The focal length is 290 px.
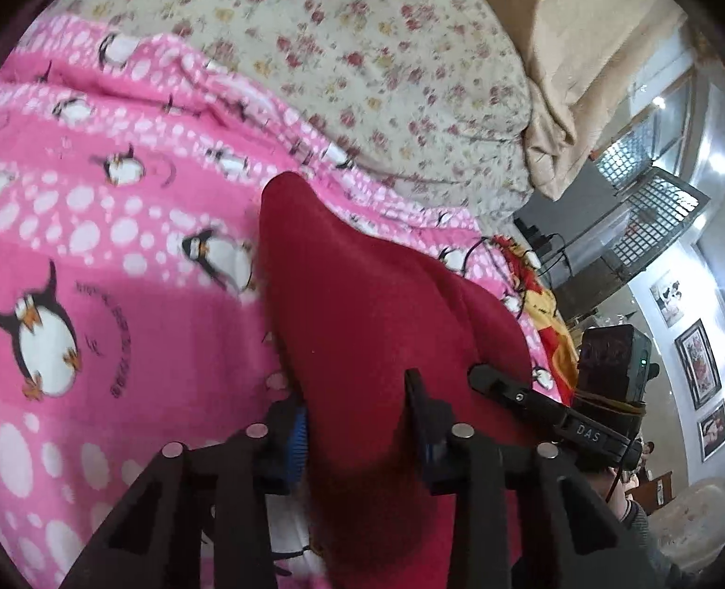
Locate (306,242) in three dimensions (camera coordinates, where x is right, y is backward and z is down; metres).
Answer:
(-0.028, -0.142, -0.026)

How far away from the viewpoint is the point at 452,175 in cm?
49.3

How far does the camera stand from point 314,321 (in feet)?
0.413

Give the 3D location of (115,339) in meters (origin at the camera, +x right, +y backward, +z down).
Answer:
(-0.099, -0.083, 0.017)

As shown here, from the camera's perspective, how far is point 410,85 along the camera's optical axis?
0.379 m

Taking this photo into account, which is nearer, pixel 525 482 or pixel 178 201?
pixel 525 482

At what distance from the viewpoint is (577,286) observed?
1328 millimetres

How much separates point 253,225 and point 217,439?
0.154 metres

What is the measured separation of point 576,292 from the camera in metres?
1.353

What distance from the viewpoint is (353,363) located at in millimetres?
114

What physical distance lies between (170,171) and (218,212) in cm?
5.5

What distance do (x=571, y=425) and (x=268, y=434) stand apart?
0.171m

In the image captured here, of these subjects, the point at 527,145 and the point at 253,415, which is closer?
the point at 253,415

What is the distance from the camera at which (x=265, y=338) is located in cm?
13.7

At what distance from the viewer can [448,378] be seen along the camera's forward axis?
15.9 cm

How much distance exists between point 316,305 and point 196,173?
0.161m

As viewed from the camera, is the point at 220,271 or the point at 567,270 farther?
the point at 567,270
